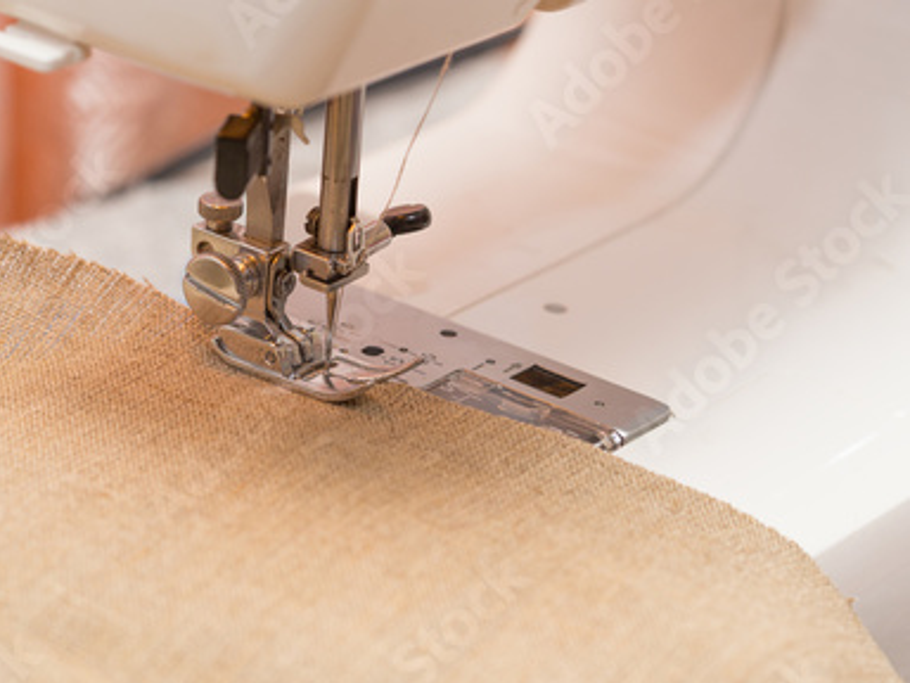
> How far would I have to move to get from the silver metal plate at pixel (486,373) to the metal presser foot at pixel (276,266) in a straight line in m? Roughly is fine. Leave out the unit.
0.05
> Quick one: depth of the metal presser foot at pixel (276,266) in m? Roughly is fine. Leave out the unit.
0.39
